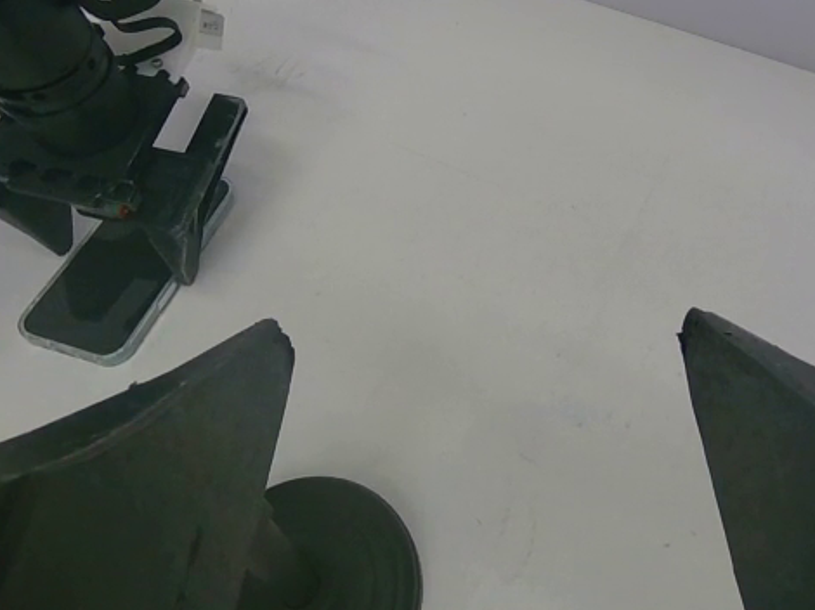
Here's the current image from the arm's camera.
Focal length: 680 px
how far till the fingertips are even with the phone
about 0.170 metres
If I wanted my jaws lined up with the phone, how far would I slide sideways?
left: 0.241 metres
